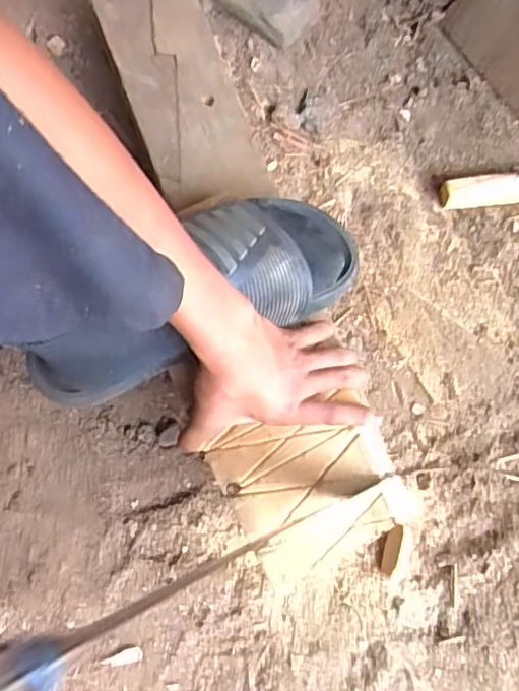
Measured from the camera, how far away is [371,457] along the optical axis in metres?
0.463

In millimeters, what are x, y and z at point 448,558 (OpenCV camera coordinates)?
(165, 186, 525)

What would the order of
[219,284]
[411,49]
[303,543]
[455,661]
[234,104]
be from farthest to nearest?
[411,49] > [234,104] > [455,661] > [303,543] > [219,284]

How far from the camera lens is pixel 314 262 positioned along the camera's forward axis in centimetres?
47.6

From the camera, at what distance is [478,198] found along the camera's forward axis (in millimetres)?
649

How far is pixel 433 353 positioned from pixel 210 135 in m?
0.298

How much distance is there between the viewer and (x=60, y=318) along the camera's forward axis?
0.298 meters

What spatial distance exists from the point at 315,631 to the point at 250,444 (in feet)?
0.590

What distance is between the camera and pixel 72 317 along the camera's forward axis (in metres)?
0.300

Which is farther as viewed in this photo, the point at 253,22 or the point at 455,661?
the point at 253,22

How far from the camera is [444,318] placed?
2.007 feet

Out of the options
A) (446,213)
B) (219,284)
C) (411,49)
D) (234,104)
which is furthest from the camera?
(411,49)

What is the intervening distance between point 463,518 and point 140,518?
0.950ft

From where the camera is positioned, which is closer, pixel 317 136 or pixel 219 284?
pixel 219 284

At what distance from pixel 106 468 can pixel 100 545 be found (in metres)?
0.067

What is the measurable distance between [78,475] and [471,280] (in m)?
0.431

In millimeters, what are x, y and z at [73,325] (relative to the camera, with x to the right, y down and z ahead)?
(-94, -10, 308)

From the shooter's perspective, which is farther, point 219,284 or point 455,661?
point 455,661

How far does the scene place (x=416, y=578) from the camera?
1.711 feet

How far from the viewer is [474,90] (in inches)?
27.49

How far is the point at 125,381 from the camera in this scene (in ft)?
1.487

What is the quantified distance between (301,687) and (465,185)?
508 millimetres

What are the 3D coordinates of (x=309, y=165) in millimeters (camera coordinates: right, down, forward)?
(54, -194, 664)
